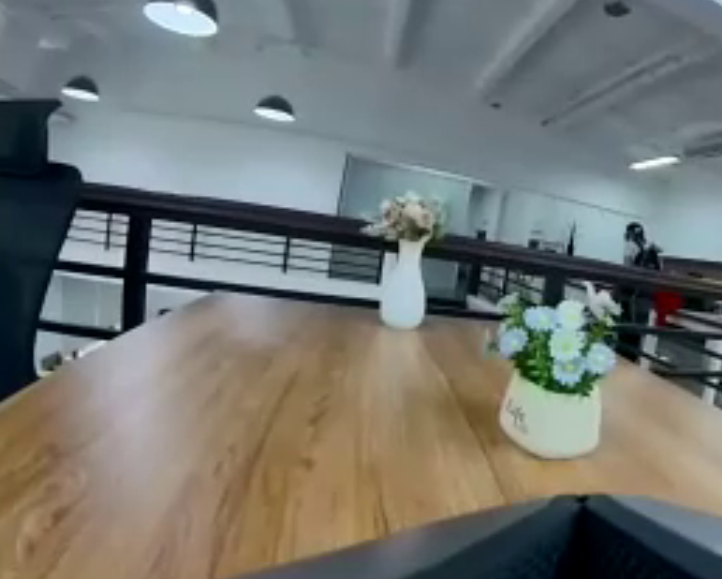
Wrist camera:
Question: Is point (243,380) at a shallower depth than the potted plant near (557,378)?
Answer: No

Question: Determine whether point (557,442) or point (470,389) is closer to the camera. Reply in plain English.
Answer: Between point (557,442) and point (470,389), the one that comes first in depth is point (557,442).

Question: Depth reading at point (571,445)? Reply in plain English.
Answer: Relative to the camera, point (571,445) sits at a depth of 42.0 cm.

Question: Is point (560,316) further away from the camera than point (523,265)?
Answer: No

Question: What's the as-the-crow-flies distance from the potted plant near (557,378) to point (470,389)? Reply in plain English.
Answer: The actual distance between the potted plant near (557,378) and point (470,389) is close to 23.8 cm.

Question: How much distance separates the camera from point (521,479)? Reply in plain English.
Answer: Point (521,479) sits 38.9 cm from the camera.

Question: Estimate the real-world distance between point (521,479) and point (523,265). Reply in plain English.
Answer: Straight-line distance, point (521,479) to point (523,265): 95.8 cm.

